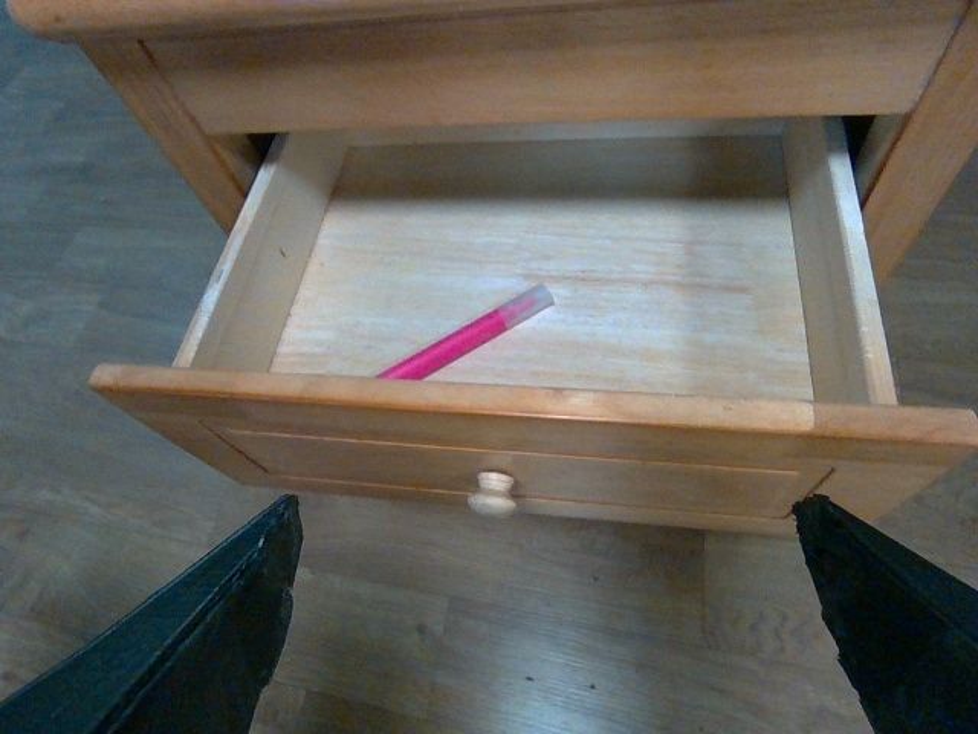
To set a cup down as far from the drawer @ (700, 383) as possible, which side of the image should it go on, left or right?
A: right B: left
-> B
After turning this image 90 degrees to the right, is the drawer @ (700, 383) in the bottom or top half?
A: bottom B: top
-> A
